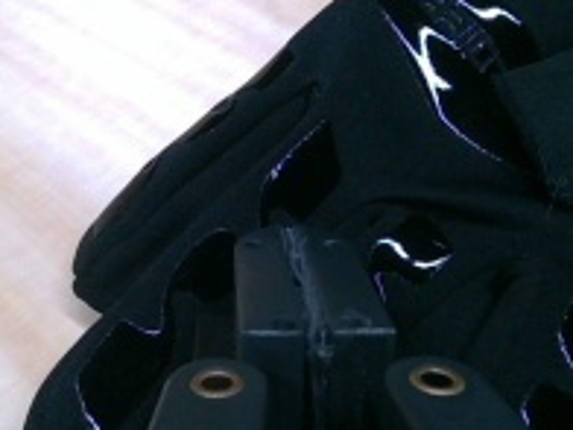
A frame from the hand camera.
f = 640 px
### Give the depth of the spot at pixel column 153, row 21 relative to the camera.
145 millimetres

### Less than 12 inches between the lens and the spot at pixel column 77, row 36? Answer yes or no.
yes

